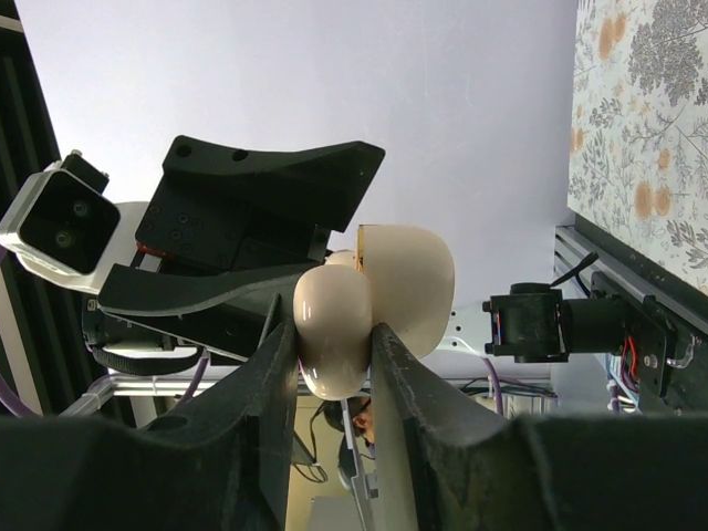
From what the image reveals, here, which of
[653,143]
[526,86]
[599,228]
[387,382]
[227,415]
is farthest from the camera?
[526,86]

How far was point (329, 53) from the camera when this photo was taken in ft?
2.558

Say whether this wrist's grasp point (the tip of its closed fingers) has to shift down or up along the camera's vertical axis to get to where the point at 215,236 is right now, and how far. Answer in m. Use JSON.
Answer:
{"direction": "up", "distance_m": 0.035}

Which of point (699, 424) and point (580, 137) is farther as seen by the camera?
point (580, 137)

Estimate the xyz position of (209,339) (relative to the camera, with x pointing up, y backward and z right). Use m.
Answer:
(-0.034, -0.220, -0.068)

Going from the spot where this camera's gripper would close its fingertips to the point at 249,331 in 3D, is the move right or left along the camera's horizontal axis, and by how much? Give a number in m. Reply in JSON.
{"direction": "left", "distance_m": 0.043}

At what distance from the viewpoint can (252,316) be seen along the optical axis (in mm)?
216

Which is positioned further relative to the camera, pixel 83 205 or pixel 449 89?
pixel 449 89

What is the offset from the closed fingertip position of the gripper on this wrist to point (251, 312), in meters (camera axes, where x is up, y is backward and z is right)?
(-0.001, -0.064, -0.040)

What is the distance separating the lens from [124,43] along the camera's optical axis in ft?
2.660

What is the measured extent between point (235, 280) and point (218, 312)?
0.130 feet

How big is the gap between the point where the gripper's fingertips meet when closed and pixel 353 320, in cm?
2.5

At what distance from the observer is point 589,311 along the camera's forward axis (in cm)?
53.3

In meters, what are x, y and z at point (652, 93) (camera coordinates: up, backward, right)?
(0.168, -0.474, 0.290)

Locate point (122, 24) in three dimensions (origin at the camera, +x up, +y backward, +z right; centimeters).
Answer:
(41.2, -80.2, -39.7)

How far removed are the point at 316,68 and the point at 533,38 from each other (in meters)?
0.340

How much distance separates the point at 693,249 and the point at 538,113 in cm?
42.3

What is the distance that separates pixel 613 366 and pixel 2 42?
2.598 metres

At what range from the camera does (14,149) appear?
2.099 m

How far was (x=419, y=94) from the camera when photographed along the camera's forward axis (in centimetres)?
78.3

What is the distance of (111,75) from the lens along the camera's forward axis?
831 mm

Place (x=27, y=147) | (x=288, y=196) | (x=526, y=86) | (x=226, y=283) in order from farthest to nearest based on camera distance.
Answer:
1. (x=27, y=147)
2. (x=526, y=86)
3. (x=288, y=196)
4. (x=226, y=283)

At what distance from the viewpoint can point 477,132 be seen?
2.591ft

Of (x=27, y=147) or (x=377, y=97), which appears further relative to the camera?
(x=27, y=147)

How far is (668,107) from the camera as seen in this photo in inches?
17.48

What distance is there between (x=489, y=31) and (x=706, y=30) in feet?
1.324

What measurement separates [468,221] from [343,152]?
673 millimetres
